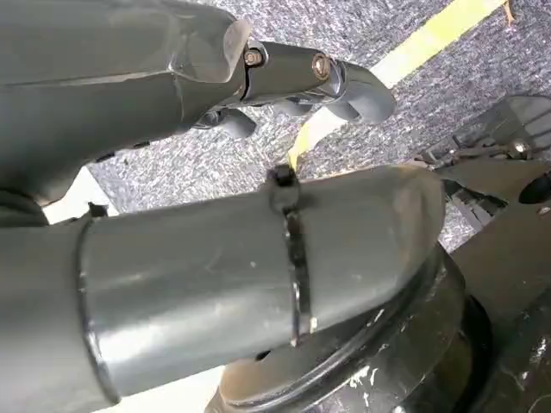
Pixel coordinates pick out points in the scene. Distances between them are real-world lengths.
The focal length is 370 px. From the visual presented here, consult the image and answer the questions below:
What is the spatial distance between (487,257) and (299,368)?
4.85 inches

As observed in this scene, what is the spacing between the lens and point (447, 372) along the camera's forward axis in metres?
0.12

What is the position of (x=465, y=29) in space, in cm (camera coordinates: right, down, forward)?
(27.4, -25.6, 51.3)

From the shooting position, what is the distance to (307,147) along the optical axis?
2.360 feet

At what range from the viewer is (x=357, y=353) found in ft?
0.37

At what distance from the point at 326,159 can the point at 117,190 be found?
66.1cm

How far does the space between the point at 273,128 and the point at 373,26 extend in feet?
0.87

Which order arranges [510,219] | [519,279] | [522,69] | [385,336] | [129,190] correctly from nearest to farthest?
[385,336]
[519,279]
[510,219]
[522,69]
[129,190]

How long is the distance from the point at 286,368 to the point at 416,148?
1.843 ft

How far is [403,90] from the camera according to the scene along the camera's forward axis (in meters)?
0.59

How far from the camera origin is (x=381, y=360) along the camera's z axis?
4.24 inches

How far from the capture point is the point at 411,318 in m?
0.11

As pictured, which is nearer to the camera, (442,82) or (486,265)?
(486,265)

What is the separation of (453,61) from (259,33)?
0.34 metres

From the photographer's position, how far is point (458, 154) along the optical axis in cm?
54.2

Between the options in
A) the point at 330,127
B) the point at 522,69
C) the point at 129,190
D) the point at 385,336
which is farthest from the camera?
the point at 129,190

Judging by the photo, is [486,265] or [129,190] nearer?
[486,265]

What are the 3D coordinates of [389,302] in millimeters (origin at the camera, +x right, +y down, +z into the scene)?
(37, 31, 119)

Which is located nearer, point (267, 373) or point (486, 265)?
point (267, 373)

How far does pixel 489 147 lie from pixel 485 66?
116 millimetres

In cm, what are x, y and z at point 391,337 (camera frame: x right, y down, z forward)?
(3.5, 4.0, 11.0)

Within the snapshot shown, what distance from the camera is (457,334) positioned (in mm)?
123

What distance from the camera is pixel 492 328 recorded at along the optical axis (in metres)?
0.14
